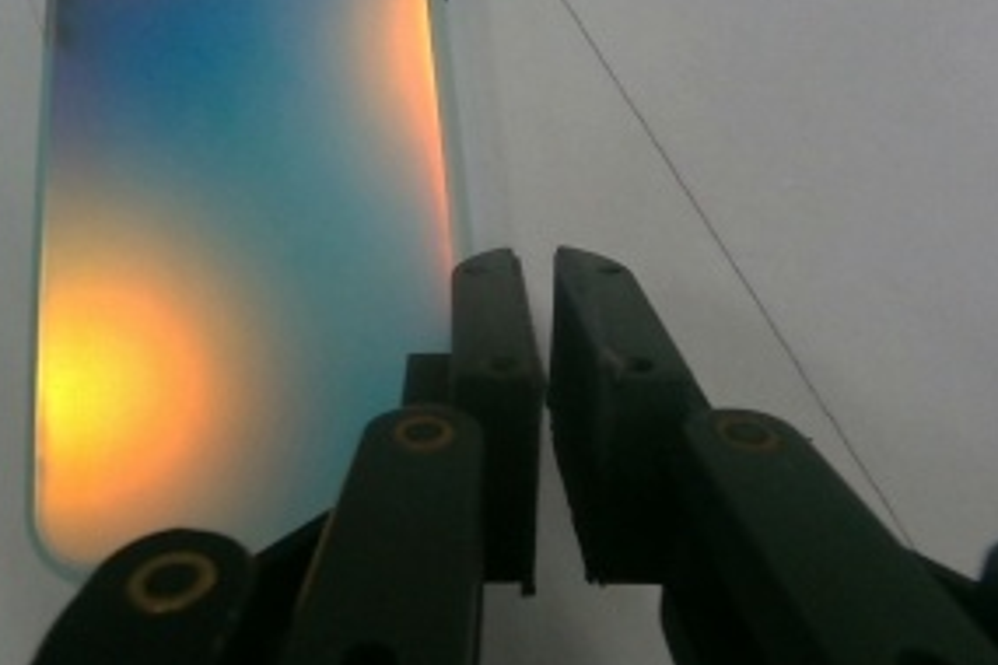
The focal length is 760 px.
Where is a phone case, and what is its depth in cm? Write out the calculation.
Location: (246, 243)
Opposite edges: (44, 207), (457, 220)
Size in the image = sqrt((457 - 44)^2 + (220 - 207)^2) = 413 px
True size: about 7.8 cm
Depth = focal length * true size / size in the image = 760 * 7.8 / 413 = 14.4 cm
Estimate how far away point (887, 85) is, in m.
0.13
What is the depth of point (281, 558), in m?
0.06
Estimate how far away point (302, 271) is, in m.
0.13
